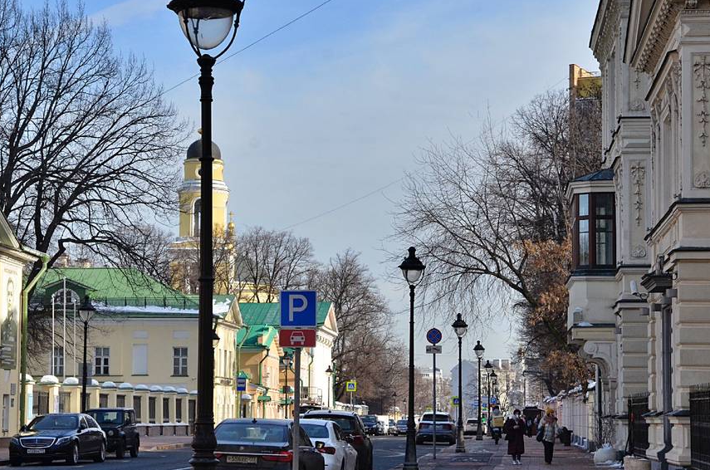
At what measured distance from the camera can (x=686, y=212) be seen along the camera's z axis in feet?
83.0

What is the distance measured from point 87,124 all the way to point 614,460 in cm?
2323

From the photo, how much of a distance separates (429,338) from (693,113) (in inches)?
852

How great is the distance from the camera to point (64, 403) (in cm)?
6364

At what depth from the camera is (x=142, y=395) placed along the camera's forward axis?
74.0m

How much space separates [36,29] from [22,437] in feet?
63.8

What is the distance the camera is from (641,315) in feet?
112

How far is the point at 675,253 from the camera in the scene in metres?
25.5

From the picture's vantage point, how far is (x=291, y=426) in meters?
24.8

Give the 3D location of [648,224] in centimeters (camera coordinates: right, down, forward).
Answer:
(692, -24, 3523)

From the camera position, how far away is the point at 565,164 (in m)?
54.8

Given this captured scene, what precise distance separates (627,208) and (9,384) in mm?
27421

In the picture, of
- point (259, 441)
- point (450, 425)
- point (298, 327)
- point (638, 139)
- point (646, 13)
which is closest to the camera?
point (298, 327)

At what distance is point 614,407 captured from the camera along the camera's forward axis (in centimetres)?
4289

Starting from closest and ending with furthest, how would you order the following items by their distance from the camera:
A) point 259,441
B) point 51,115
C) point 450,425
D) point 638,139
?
point 259,441 → point 638,139 → point 51,115 → point 450,425

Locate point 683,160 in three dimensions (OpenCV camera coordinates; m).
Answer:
(5.57, -1.26, 25.35)

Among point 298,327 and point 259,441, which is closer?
point 298,327

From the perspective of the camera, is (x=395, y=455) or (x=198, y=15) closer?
(x=198, y=15)

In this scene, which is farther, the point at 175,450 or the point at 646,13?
the point at 175,450

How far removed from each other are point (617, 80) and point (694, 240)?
46.3ft

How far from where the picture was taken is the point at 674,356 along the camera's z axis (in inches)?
1033

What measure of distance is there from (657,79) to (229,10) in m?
17.7

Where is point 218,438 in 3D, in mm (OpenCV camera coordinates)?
(-2213, 3313, 24111)
